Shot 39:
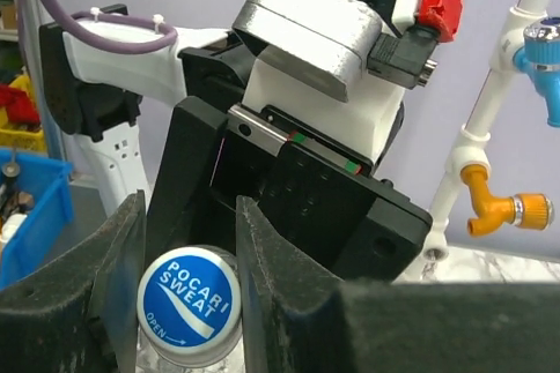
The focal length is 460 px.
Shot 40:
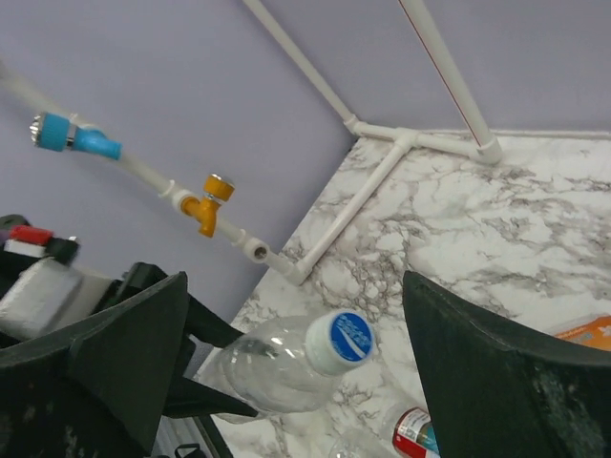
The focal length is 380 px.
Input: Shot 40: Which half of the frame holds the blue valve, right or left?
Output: Left
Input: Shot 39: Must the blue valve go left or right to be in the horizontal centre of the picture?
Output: Left
